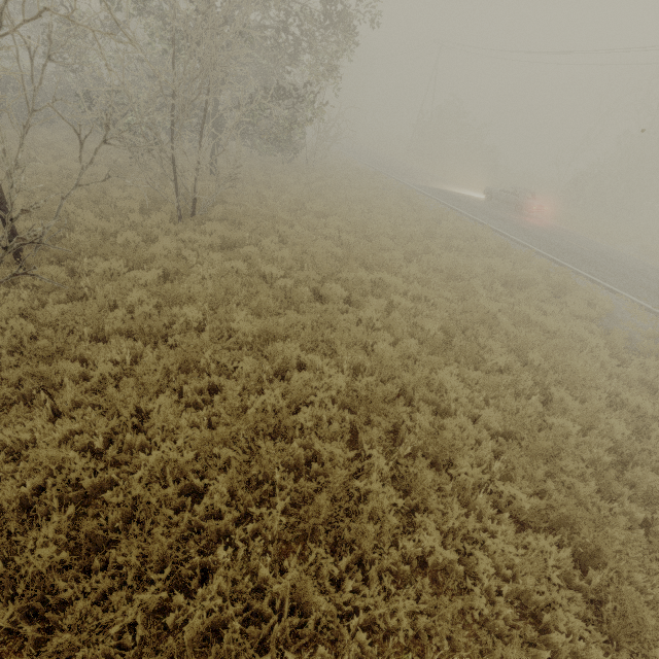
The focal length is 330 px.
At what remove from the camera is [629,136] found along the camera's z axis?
2845 centimetres

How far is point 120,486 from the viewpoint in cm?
393

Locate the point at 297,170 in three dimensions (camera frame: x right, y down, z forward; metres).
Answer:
(-2.06, -10.12, 20.95)

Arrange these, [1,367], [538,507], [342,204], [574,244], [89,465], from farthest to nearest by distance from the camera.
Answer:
1. [574,244]
2. [342,204]
3. [1,367]
4. [538,507]
5. [89,465]

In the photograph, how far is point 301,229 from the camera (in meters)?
11.8

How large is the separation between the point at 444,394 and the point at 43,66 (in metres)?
10.4

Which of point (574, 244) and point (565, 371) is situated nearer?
point (565, 371)

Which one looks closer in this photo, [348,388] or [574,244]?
[348,388]

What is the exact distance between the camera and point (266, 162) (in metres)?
22.1

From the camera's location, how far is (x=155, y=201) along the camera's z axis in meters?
12.4

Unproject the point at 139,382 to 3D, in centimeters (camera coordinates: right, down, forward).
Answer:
(-294, 82, 511)

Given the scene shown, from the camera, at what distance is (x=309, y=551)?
12.3 ft

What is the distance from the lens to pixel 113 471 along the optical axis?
406cm

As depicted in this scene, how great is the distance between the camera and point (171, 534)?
3.50 meters

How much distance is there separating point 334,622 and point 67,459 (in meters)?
3.62

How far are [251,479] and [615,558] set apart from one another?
4.73m

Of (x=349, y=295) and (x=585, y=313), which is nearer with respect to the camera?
(x=349, y=295)

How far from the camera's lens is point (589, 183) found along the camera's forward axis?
88.8 feet

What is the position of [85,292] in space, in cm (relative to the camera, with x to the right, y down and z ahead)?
(-510, -77, 690)

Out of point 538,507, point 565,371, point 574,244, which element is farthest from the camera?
point 574,244
